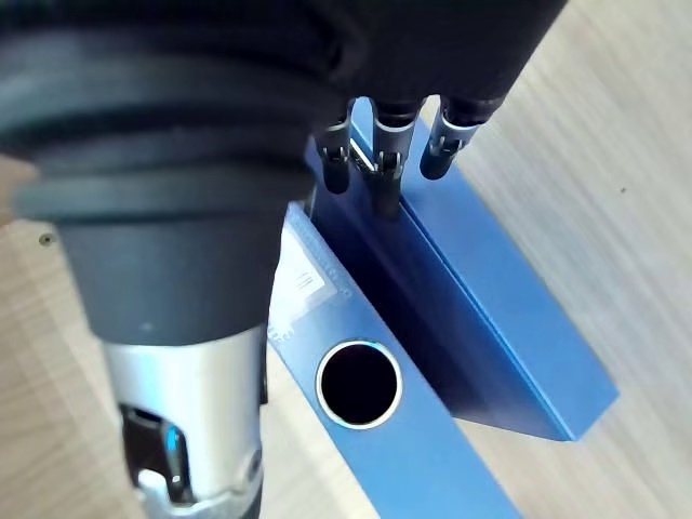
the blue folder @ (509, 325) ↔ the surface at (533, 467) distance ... 20.9 centimetres
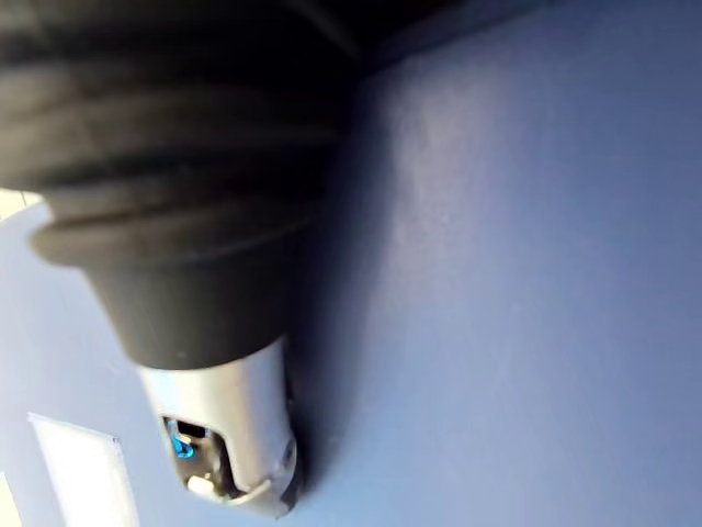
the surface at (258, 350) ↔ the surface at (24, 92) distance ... 11.4 centimetres
